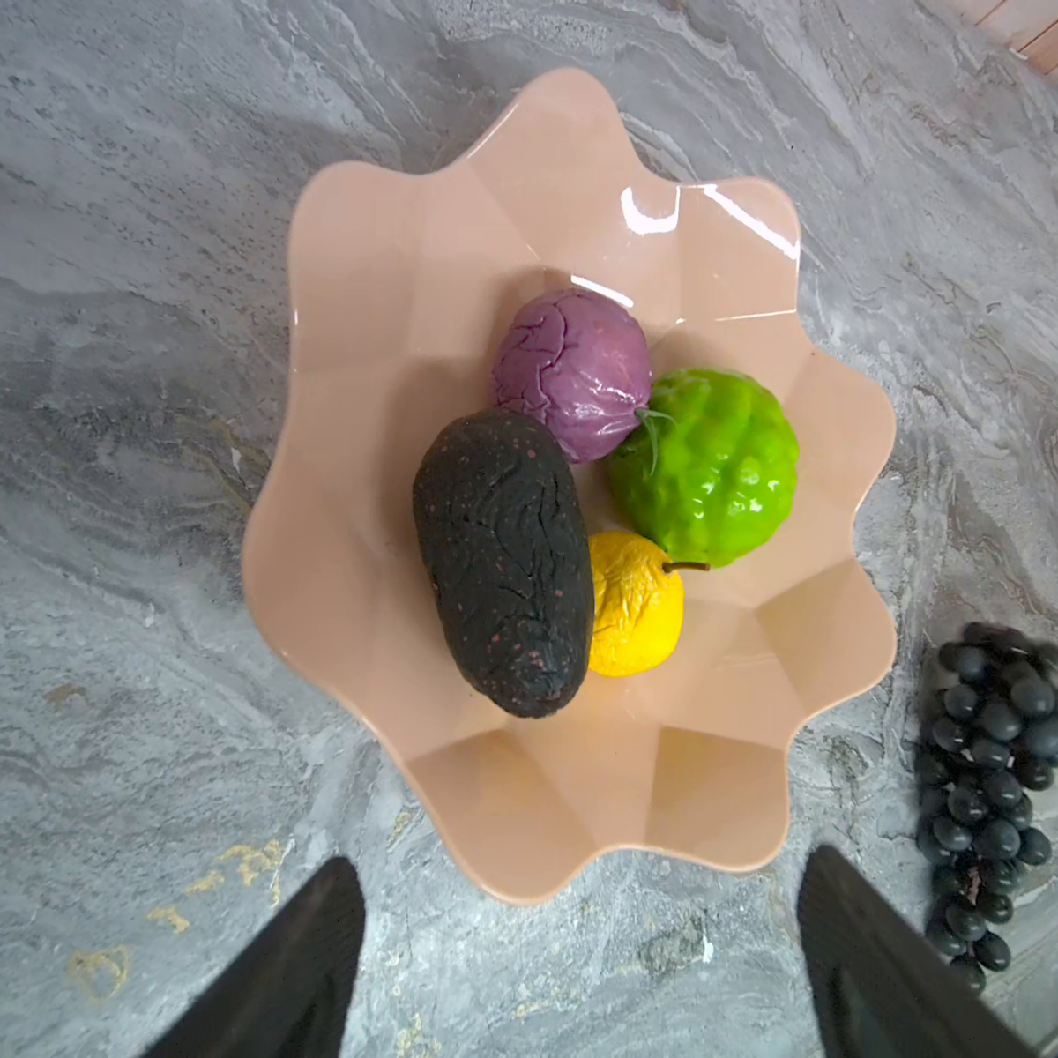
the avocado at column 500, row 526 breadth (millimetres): 47
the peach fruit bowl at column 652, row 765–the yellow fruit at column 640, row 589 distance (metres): 0.068
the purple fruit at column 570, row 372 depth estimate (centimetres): 19.7
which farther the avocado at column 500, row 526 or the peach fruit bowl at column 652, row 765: peach fruit bowl
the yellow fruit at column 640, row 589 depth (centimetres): 20.2
